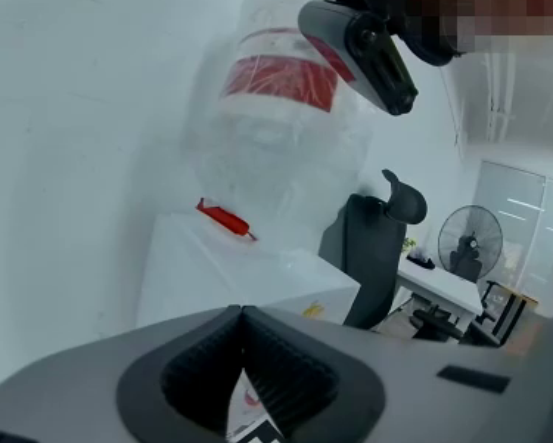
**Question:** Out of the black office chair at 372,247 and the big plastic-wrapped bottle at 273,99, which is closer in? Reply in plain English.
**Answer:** The big plastic-wrapped bottle is in front.

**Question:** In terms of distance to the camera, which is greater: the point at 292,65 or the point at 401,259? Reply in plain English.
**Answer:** The point at 401,259 sits farther back.

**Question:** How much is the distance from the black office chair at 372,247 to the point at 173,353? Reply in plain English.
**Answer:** 933mm or so.

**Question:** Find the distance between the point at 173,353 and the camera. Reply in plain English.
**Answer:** That's 65mm.

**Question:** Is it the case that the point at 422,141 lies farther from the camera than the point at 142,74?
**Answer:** Yes

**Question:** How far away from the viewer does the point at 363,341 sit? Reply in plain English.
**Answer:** Depth: 78mm.

